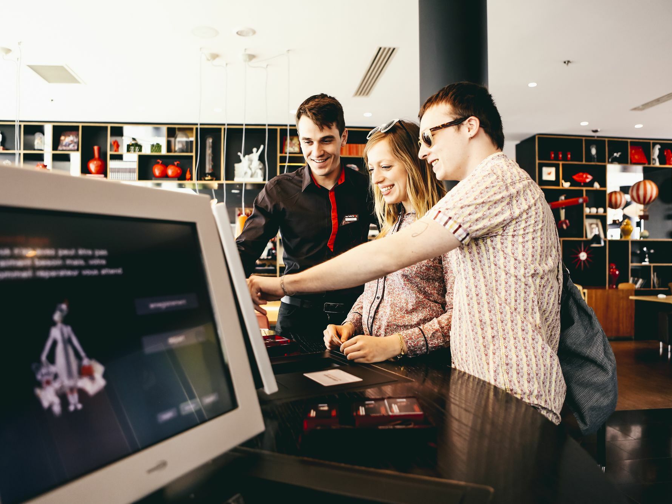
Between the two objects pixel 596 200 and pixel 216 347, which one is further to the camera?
pixel 596 200

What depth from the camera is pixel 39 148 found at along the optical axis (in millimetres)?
6320

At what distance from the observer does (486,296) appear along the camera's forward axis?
0.99m

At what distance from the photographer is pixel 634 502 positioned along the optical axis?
2136 millimetres

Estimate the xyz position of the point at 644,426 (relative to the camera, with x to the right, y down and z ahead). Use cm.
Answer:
(222, 125, 316)

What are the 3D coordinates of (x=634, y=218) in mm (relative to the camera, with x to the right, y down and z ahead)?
(5353, -597, 7885)

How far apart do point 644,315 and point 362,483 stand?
24.5ft

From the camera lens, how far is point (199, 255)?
0.59 metres

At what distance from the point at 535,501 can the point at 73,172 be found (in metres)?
7.55

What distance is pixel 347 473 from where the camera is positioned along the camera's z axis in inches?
21.8

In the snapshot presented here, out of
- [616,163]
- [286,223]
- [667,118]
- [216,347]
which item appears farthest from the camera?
[616,163]

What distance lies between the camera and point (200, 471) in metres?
0.57

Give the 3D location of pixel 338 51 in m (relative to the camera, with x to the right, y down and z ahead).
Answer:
(0.02, -1.90, 4.13)

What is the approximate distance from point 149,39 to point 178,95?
142 cm

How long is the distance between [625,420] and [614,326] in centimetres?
410

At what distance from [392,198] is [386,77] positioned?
366cm

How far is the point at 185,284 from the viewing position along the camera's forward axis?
0.56 meters

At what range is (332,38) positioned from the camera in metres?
3.88

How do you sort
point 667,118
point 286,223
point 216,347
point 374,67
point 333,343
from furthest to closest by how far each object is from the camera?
point 667,118, point 374,67, point 286,223, point 333,343, point 216,347

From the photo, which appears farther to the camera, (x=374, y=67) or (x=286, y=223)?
(x=374, y=67)

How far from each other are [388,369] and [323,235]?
118 centimetres

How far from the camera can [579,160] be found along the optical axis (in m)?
7.43

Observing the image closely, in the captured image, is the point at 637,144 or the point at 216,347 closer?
the point at 216,347
